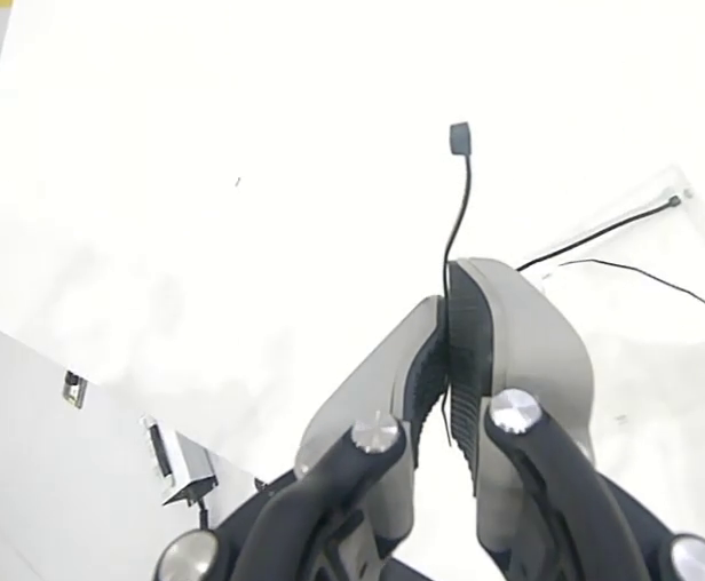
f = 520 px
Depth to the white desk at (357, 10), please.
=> It's 15 in away.
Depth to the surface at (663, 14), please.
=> It's 9 in away.
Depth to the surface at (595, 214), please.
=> It's 10 in away.
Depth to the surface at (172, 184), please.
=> It's 19 in away.
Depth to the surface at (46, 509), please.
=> It's 76 in away.
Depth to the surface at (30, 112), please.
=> It's 26 in away.
